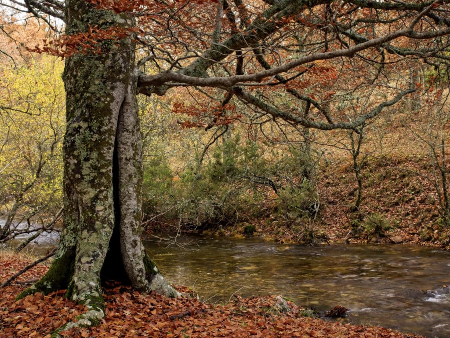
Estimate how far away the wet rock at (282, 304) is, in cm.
595.7
